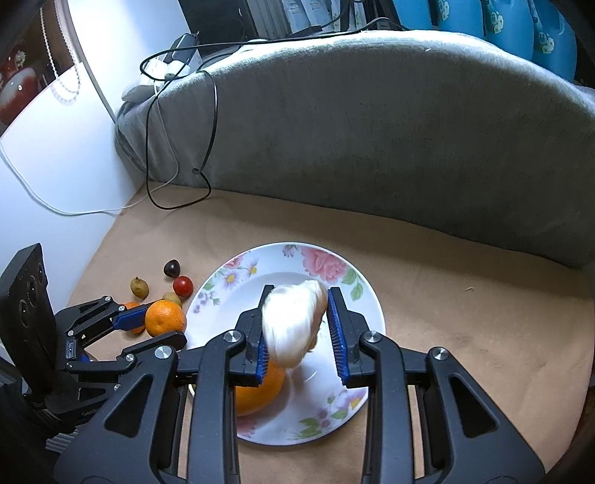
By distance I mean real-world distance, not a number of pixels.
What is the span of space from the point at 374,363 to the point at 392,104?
6.50 inches

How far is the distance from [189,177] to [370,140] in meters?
0.333

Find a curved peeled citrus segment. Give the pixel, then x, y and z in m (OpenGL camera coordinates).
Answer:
(294,320), at (-0.002, -0.035, -0.090)

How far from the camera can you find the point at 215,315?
204 mm

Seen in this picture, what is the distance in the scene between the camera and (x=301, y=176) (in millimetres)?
254

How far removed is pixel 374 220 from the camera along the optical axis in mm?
245

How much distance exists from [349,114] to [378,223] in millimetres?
124

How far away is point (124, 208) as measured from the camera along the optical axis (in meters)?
0.426

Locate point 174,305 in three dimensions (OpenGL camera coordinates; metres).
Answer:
(-0.099, -0.056, -0.157)

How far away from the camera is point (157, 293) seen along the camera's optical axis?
0.259 m

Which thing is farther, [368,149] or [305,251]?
[305,251]

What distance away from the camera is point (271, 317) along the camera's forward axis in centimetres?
8.9

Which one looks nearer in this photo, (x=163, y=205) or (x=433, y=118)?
(x=433, y=118)

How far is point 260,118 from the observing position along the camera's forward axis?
20.8 cm

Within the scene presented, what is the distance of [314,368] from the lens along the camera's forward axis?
162mm

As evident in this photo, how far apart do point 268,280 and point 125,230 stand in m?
0.371

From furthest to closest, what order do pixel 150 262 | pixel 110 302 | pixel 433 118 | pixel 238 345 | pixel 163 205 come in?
pixel 163 205 → pixel 150 262 → pixel 110 302 → pixel 433 118 → pixel 238 345

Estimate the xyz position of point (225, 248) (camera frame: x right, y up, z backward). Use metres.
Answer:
(-0.093, -0.016, -0.276)
